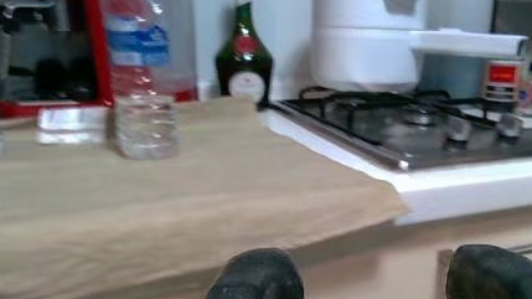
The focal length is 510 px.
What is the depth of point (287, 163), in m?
0.555
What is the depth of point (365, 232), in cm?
50.8
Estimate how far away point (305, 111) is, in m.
0.799
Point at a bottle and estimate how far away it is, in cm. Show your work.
Location: (137, 36)
Edges: (109, 53), (167, 46)
Apparent size = √((167 - 109)² + (53 - 46)²) = 58 px
Real size ≈ 6.2 cm
Distance from the camera = focal length · real size / apparent size = 510 · 6.2 / 58 = 54.5 cm
